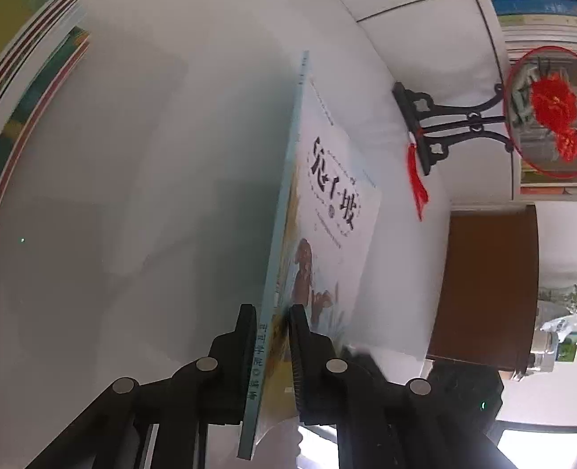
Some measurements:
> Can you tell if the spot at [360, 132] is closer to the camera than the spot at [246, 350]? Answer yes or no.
no
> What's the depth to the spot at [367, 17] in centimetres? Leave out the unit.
26.8
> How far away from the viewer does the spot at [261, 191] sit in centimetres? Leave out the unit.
16.3
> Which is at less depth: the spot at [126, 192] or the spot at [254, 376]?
spot at [254, 376]
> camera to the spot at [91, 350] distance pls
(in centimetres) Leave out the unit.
9.0
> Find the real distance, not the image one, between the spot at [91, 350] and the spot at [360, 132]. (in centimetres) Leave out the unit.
27.7
